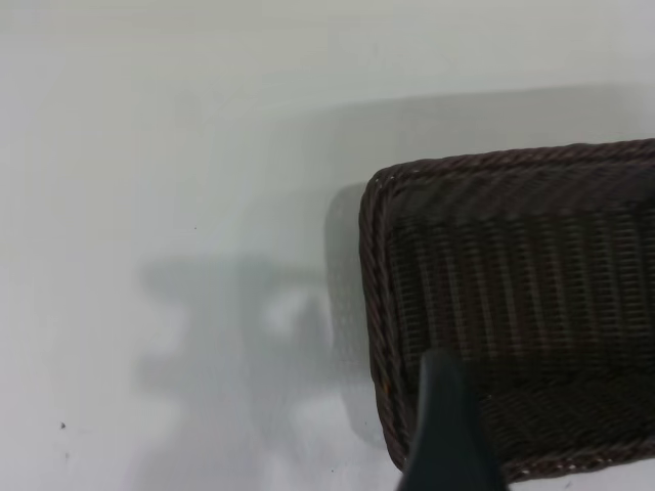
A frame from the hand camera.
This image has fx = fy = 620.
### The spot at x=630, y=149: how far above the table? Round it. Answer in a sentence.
Relative to the table, the height of the spot at x=630, y=149 is 12 centimetres.

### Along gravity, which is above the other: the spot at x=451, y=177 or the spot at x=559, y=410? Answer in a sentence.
Of the spot at x=451, y=177 and the spot at x=559, y=410, the spot at x=451, y=177 is higher.

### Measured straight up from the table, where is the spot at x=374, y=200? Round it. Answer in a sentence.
Relative to the table, the height of the spot at x=374, y=200 is 10 centimetres.

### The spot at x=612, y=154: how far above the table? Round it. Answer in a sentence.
The spot at x=612, y=154 is 12 centimetres above the table.

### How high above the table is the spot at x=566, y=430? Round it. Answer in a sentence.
Measured up from the table, the spot at x=566, y=430 is at 8 centimetres.

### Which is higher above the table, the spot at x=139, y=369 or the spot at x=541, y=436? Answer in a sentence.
Of the spot at x=139, y=369 and the spot at x=541, y=436, the spot at x=541, y=436 is higher.

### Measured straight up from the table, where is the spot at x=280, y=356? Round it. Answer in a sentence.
Measured up from the table, the spot at x=280, y=356 is at 0 centimetres.

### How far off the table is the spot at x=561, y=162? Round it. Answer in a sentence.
Relative to the table, the height of the spot at x=561, y=162 is 11 centimetres.

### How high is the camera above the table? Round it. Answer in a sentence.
The lens's height over the table is 48 centimetres.

